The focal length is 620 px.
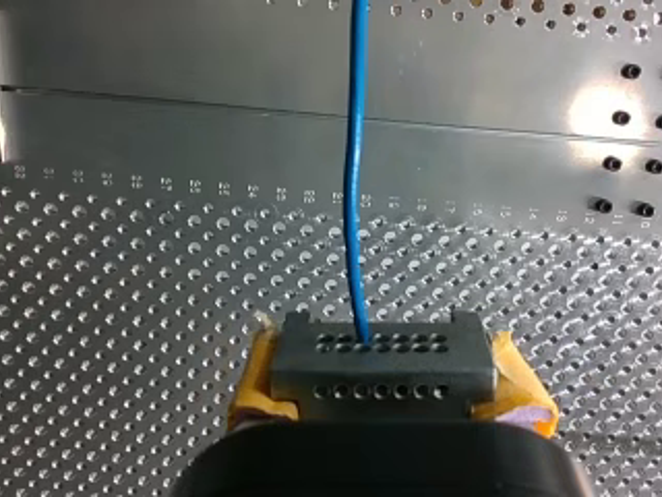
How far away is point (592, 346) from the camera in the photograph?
46.1 cm

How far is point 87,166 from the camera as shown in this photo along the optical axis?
0.445 metres

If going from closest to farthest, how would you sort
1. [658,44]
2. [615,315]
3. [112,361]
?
[658,44], [615,315], [112,361]

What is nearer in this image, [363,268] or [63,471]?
[363,268]

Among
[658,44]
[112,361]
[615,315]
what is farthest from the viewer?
[112,361]

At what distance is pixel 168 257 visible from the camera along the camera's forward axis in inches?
18.08

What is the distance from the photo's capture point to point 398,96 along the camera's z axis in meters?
0.419

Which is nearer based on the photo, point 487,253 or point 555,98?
point 555,98

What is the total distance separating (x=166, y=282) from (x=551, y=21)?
320 mm

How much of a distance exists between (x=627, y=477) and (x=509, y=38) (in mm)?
358

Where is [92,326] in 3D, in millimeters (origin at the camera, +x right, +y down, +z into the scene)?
(-178, 58, 478)

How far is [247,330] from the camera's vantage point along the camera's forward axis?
473 mm

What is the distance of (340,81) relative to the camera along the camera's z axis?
41.8 cm

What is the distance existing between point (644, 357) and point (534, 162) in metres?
0.178

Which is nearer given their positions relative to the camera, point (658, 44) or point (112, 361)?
point (658, 44)

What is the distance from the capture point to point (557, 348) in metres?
0.463

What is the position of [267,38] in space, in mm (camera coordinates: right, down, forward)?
(-41, -136, 414)

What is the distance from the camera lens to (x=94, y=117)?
1.426 ft

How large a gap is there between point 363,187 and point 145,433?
0.860ft

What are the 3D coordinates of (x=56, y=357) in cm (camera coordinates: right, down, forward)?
(-20.7, 8.3, 48.6)

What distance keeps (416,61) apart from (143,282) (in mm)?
250

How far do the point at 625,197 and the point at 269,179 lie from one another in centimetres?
25.0

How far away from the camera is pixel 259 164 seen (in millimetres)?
437
